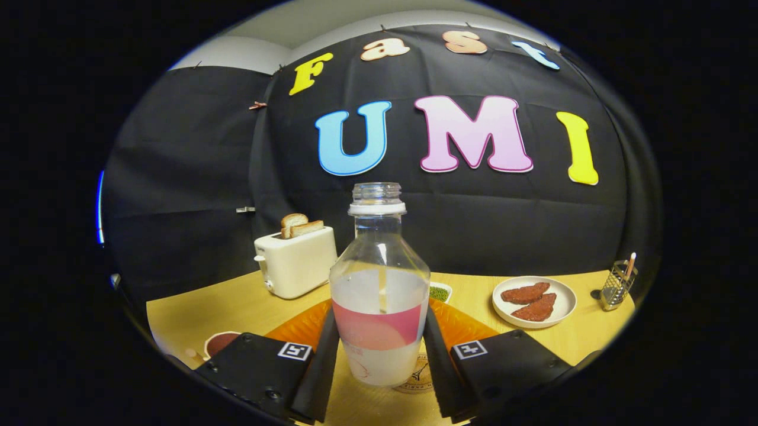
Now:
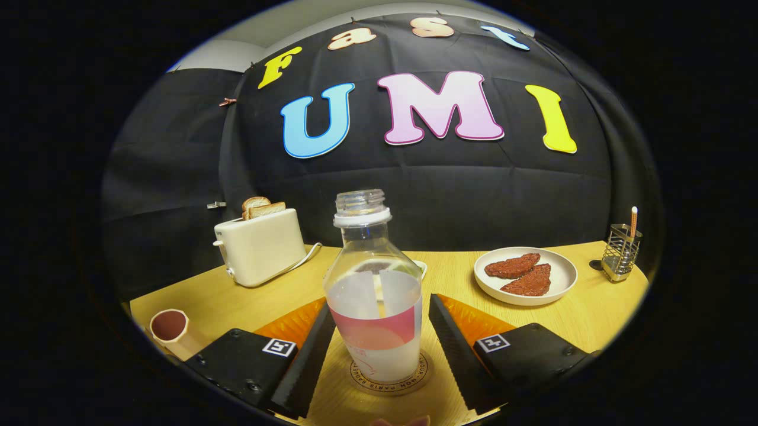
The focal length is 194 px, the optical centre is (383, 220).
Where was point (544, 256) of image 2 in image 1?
[553, 286]
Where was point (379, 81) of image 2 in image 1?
[416, 103]
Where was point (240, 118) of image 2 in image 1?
[271, 124]
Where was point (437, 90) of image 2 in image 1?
[473, 117]
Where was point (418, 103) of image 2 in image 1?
[455, 130]
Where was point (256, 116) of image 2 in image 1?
[288, 124]
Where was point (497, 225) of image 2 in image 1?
[516, 252]
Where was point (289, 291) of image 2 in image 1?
hidden
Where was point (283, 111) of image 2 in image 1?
[317, 123]
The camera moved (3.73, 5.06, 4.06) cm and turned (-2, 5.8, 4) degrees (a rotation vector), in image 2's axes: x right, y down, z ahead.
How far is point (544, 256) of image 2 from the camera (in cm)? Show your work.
Same point in image 1: (553, 286)
Lens distortion: too large to triangulate
Estimated depth ≈ 29.5 cm
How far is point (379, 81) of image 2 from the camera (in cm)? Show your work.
Same point in image 1: (416, 103)
Lens distortion: too large to triangulate
Estimated depth ≈ 46.0 cm
